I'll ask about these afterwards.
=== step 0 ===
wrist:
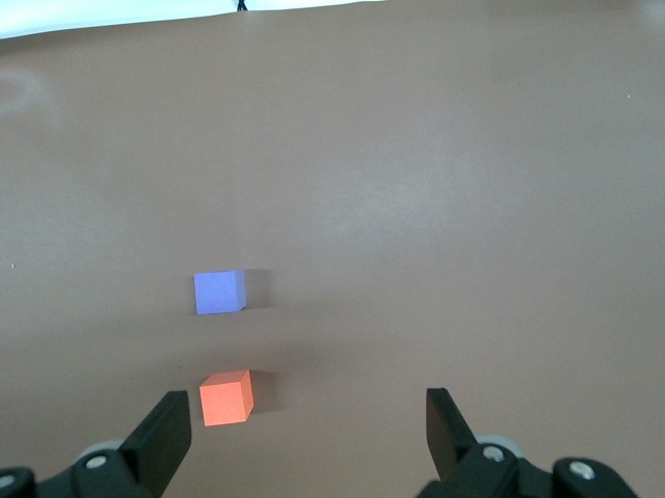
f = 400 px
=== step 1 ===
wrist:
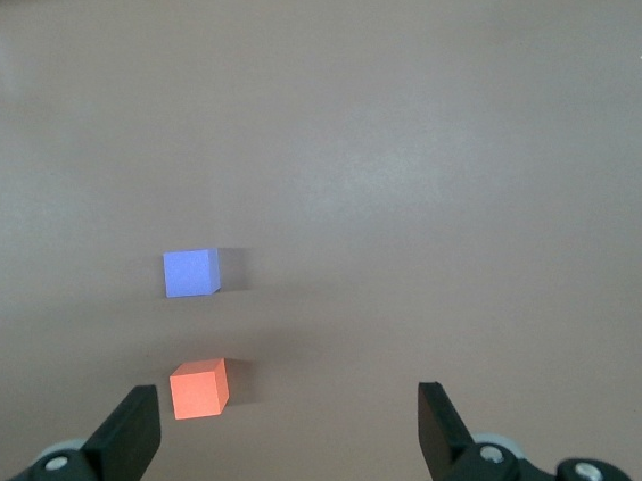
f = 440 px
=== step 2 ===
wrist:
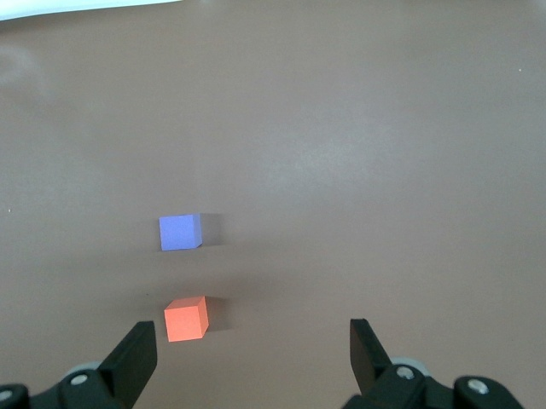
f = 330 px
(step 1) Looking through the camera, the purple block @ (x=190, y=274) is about 58.1 cm away.
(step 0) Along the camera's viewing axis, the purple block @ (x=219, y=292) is 58.3 cm out.
